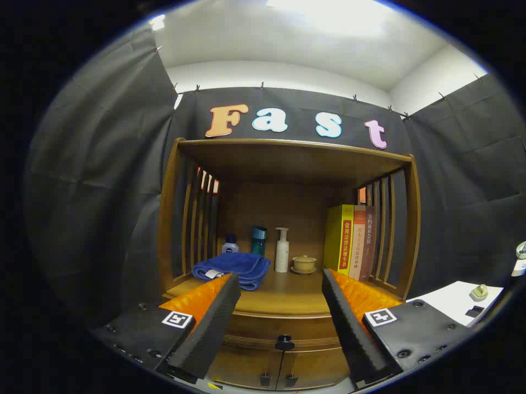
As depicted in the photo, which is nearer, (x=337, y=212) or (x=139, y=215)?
(x=337, y=212)

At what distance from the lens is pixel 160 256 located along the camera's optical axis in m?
0.352

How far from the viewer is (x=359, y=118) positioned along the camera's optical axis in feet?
3.664

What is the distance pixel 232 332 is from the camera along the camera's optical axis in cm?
31.2

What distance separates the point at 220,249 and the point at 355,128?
4.152 ft

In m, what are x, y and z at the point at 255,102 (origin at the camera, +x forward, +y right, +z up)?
(1.208, -0.077, 0.842)

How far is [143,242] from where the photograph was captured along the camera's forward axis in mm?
990

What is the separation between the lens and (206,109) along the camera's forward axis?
4.034 feet

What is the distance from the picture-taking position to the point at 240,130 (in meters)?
1.167

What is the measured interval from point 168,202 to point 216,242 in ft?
1.257

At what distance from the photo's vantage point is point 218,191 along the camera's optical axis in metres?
0.780

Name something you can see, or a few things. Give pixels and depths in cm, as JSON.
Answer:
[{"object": "blue towel", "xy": [233, 268], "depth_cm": 47.8}]

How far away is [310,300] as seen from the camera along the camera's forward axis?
37.9 cm

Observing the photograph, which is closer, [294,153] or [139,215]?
[294,153]

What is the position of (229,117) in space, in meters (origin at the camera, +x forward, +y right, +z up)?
(1.195, -0.267, 0.681)

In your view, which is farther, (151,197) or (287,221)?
(151,197)

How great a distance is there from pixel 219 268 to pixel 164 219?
229 mm

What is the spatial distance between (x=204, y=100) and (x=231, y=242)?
131.6 centimetres
